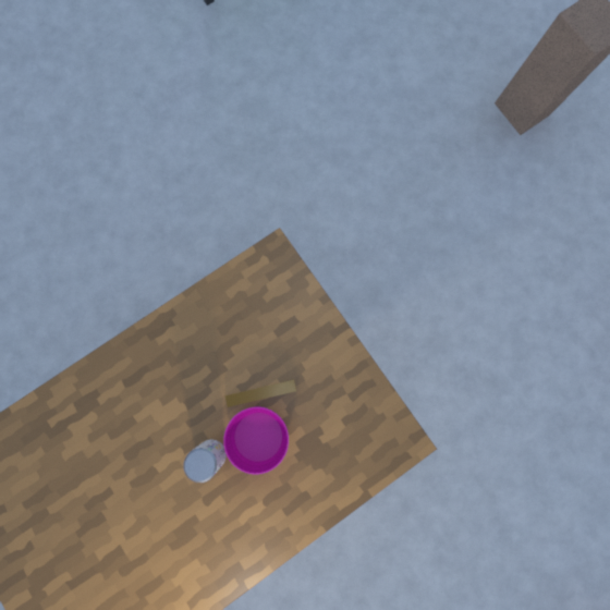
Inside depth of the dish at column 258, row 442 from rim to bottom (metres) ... 0.053 metres
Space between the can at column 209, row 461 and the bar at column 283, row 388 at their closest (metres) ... 0.076 metres
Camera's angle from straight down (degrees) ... 9°
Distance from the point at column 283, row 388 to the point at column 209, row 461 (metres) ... 0.225 metres
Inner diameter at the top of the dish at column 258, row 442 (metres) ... 0.132 metres
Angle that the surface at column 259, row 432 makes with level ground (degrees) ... 0°
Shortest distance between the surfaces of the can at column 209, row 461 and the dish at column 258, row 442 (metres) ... 0.009 metres
